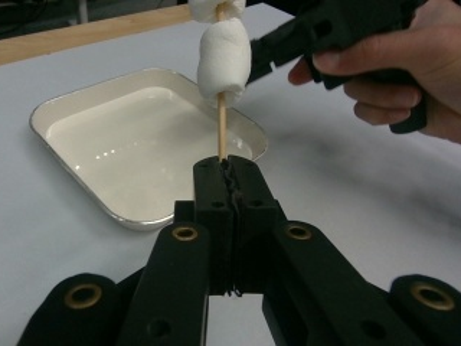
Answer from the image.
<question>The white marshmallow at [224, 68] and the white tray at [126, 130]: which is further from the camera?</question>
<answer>white tray</answer>
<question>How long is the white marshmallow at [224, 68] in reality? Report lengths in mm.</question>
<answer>34</answer>
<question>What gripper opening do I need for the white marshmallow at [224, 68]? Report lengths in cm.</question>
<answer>2.4</answer>
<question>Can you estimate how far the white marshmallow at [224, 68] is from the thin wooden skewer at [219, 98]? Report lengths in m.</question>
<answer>0.016</answer>
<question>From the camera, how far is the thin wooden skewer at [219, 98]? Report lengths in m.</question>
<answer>0.153</answer>
